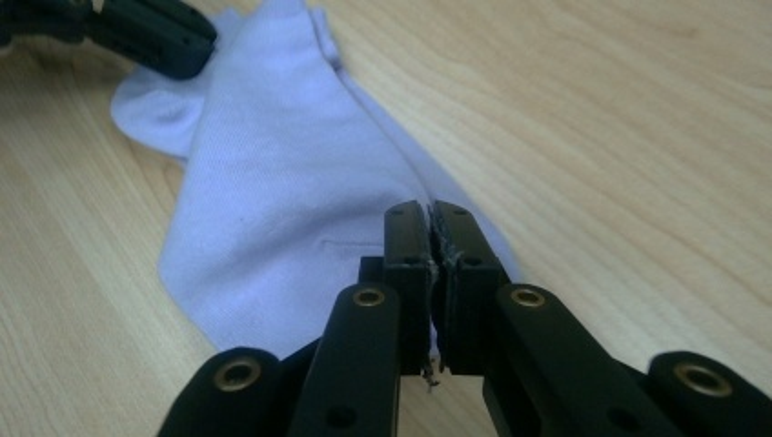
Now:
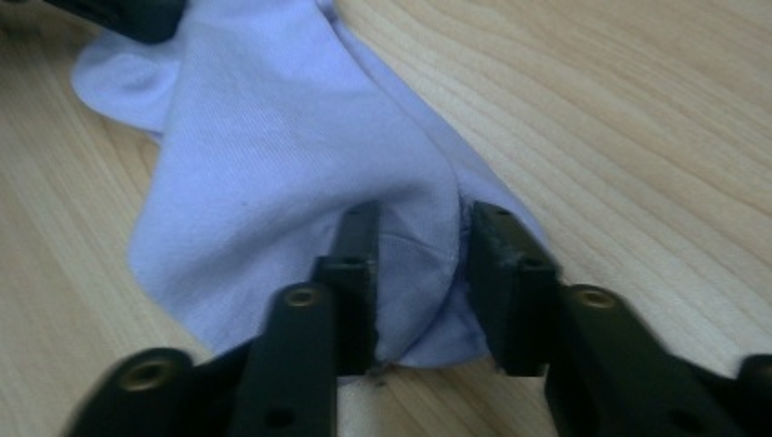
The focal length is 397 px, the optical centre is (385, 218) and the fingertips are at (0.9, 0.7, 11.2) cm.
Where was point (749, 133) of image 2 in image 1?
[664, 176]
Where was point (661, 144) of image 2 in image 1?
[600, 182]
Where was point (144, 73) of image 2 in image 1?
[175, 107]
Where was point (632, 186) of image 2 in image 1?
[578, 215]
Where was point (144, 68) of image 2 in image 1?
[175, 102]
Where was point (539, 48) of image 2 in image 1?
[506, 101]
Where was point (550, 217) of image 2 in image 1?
[514, 238]
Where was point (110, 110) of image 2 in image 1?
[144, 138]
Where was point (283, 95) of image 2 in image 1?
[282, 123]
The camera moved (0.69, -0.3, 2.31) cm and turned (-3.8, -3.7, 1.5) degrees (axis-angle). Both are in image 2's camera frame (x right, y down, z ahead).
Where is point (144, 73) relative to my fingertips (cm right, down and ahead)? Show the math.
In image 1: (175, 107)
Lens distortion: small
Corrected for the turn = (175, 107) rotated by (3.8, 3.7, -1.5) degrees = (200, 87)
Parallax in x = 200 − 144 = 56 px
Pixels from centre = 200 − 385 = -185 px
Depth = (focal length × move right − pixels from centre × move ahead) ÷ parallax = (397 × 0.69 − (-185) × 2.31) ÷ 56 = (273.93 − (-427.35)) ÷ 56 = 701.28 ÷ 56 = 12.5 cm
Right of the camera = (x − centre x) × depth ÷ focal length = (144 − 385) × 12.5 ÷ 397 = -7.6 cm
Down from the camera = (y − centre y) × depth ÷ focal length = (73 − 218) × 12.5 ÷ 397 = -4.6 cm
Offset = (right, down, depth) − fingertips = (-7.6, -4.6, 12.5) − (0.9, 0.7, 11.2) = (-8.5, -5.3, 1.3) cm
Between the fingers? no
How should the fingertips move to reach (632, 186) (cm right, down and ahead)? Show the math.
In image 1: (578, 215)
Lens distortion: small
Corrected for the turn = (578, 215) rotated by (3.8, 3.7, -1.5) degrees = (611, 182)
Parallax in x = 611 − 632 = -21 px
Pixels from centre = 611 − 385 = 226 px
Depth = (focal length × move right − pixels from centre × move ahead) ÷ parallax = (397 × 0.69 − 226 × 2.31) ÷ (-21) = (273.93 − 522.06) ÷ (-21) = -248.13 ÷ (-21) = 11.8 cm
Right of the camera = (x − centre x) × depth ÷ focal length = (632 − 385) × 11.8 ÷ 397 = 7.3 cm
Down from the camera = (y − centre y) × depth ÷ focal length = (186 − 218) × 11.8 ÷ 397 = -1.0 cm
Offset = (right, down, depth) − fingertips = (7.3, -1.0, 11.8) − (0.9, 0.7, 11.2) = (6.4, -1.7, 0.6) cm
Between the fingers? no
